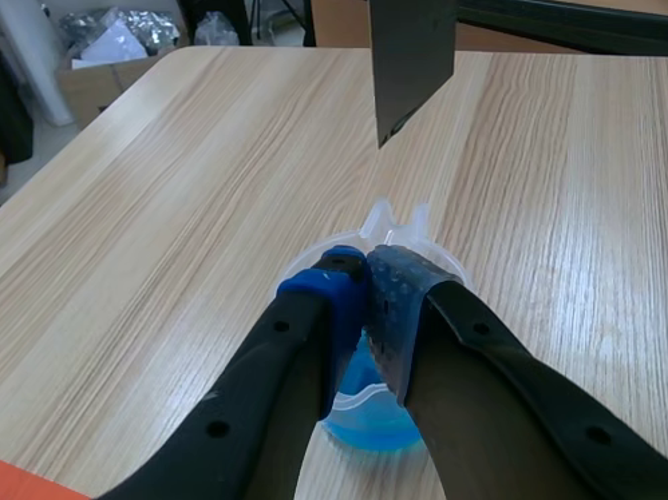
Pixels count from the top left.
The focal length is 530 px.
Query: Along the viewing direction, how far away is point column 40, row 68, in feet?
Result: 7.0 ft
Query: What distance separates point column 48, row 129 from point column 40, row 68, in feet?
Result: 0.8 ft
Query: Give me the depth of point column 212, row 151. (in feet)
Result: 1.6 ft
